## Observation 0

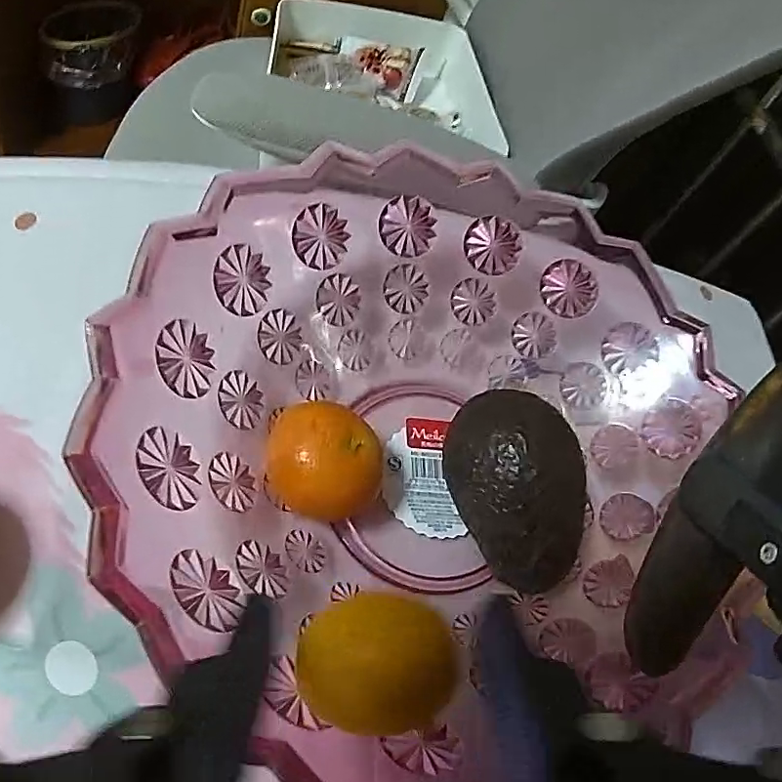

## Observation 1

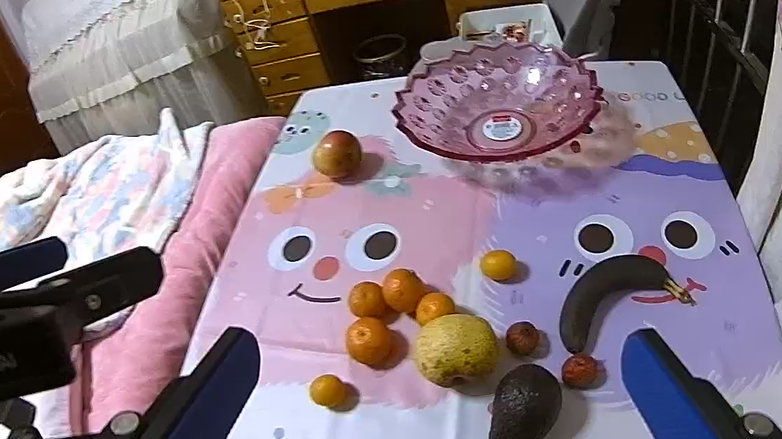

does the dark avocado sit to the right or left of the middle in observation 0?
right
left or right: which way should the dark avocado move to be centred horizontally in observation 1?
left
